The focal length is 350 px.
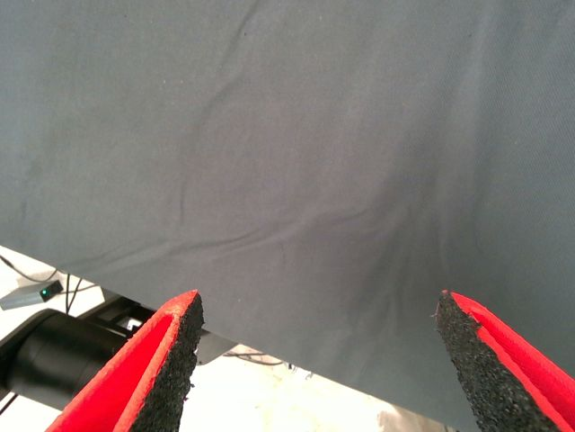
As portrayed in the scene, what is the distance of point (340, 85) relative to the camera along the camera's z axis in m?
0.20

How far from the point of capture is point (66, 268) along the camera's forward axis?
0.27 metres

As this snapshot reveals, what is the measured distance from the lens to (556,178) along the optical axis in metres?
0.20

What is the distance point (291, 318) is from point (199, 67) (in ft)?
0.59

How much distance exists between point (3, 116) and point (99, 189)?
0.260 feet

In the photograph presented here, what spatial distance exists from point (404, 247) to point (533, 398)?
0.17 m

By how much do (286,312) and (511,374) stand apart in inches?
7.70

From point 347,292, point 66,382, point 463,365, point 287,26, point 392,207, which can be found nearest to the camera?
point 463,365

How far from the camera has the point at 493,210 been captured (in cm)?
20.9

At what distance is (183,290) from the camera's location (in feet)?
0.86

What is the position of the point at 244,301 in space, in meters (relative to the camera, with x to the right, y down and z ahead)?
(-0.033, 0.058, 0.257)

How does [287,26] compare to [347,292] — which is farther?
[347,292]

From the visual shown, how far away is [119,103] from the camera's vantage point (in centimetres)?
22.1

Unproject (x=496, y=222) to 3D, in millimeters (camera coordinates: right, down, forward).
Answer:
(127, 0, 212)

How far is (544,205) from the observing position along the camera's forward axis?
0.671 ft

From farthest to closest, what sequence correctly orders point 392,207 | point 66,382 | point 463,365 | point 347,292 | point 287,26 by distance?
point 66,382, point 347,292, point 392,207, point 287,26, point 463,365

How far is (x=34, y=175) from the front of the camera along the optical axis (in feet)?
0.81

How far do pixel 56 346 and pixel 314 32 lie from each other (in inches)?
21.55

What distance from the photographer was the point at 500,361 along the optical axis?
7.1cm

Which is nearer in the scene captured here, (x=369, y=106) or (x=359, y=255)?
(x=369, y=106)

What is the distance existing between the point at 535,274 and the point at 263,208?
0.18m

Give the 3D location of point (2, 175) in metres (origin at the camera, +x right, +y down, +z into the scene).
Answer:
(-0.210, -0.034, 0.250)
